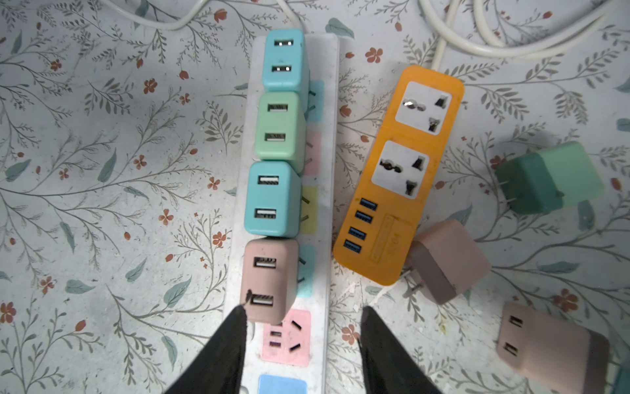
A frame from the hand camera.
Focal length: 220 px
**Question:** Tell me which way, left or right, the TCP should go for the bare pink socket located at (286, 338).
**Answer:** Left.

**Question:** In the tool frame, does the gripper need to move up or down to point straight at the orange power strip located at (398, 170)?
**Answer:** Up.

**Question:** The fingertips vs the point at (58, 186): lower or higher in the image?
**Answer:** Lower.

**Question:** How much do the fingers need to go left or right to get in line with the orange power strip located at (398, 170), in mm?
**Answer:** Right 72 mm.

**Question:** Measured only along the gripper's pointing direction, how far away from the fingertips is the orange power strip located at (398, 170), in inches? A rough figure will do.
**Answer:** 4 in.

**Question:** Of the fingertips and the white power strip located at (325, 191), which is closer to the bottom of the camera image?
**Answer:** The fingertips.

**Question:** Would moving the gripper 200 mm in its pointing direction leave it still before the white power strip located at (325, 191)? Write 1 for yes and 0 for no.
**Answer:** 0

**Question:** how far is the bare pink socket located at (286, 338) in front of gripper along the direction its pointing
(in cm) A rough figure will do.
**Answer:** 3 cm.

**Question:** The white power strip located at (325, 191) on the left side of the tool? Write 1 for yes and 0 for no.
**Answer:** 0

